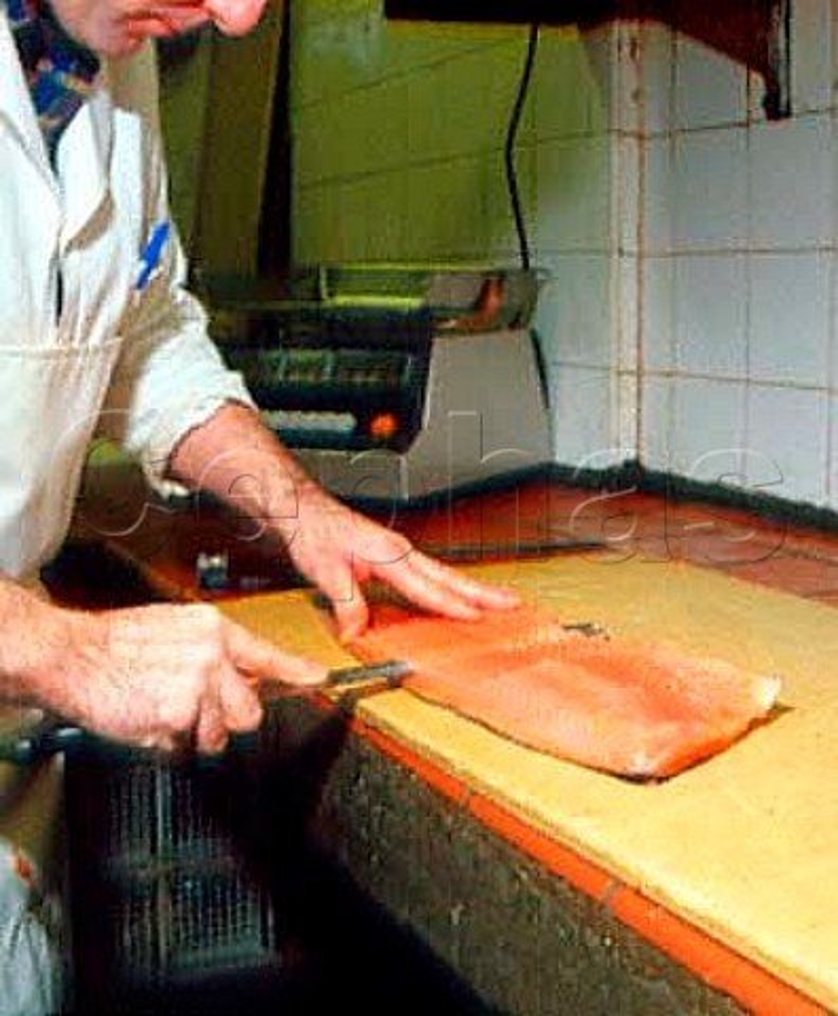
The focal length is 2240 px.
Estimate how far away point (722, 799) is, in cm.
143.9
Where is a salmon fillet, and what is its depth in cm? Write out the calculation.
Pixel: (572, 686)
Endpoints: (356, 644), (750, 724)
Apparent span = sqrt((750 - 356)^2 + (724 - 644)^2) = 402 px
Physical span ≈ 28.4 cm
Distance from the camera = focal length * physical span / apparent span = 2240 * 28.4 / 402 = 158.2 cm
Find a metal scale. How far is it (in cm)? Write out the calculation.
Pixel: (396, 375)
Endpoints: (214, 337), (544, 405)
Apparent span = sqrt((544 - 214)^2 + (405 - 337)^2) = 337 px
Physical span ≈ 35.2 cm
Distance from the camera = focal length * physical span / apparent span = 2240 * 35.2 / 337 = 234.0 cm
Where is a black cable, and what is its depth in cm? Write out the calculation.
Pixel: (513, 140)
Endpoints: (521, 265), (534, 22)
Apparent span = sqrt((534 - 521)^2 + (265 - 22)^2) = 243 px
Physical span ≈ 28.1 cm
Distance from the camera = focal length * physical span / apparent span = 2240 * 28.1 / 243 = 259.0 cm
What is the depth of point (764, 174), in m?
2.23
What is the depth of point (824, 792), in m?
1.44
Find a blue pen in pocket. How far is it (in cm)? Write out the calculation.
Pixel: (151, 257)
Endpoints: (136, 295), (166, 223)
Apparent span = sqrt((166 - 136)^2 + (295 - 223)^2) = 78 px
Physical span ≈ 6.5 cm
Distance from the camera = focal length * physical span / apparent span = 2240 * 6.5 / 78 = 186.7 cm
